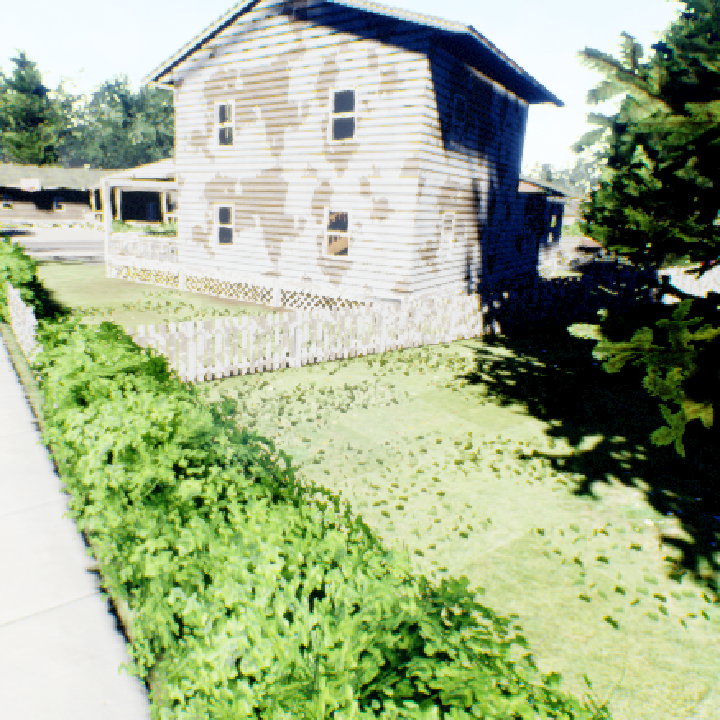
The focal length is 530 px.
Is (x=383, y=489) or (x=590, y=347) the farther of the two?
(x=590, y=347)

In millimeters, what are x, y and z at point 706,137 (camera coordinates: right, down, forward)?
(4313, -2832, 7014)

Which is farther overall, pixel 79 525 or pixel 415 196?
pixel 415 196

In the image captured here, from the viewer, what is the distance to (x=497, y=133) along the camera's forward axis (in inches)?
777

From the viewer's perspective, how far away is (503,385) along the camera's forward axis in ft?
37.4

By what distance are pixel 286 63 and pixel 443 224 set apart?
7133 mm

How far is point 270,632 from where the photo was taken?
7.61ft

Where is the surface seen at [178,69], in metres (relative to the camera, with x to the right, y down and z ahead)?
(-6.78, -10.83, 18.45)

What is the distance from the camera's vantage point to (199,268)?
19.9 m

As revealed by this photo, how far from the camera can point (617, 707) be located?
4.27 meters

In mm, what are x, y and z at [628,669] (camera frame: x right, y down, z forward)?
(2127, 2477, 4627)

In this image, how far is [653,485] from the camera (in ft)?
25.4

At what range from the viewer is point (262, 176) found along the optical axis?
1754 centimetres

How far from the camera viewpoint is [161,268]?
839 inches

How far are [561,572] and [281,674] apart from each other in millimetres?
4246

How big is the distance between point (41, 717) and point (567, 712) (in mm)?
3355

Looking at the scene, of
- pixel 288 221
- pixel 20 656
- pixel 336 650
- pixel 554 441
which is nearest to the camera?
pixel 336 650

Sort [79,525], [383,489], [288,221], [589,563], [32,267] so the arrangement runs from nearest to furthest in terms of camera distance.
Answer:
1. [79,525]
2. [589,563]
3. [383,489]
4. [32,267]
5. [288,221]

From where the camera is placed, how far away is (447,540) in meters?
6.07

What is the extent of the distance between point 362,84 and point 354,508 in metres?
13.0

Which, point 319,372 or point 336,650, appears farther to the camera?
point 319,372

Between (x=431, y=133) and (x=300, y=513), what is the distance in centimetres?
1421

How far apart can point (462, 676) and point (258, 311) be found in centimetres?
1563
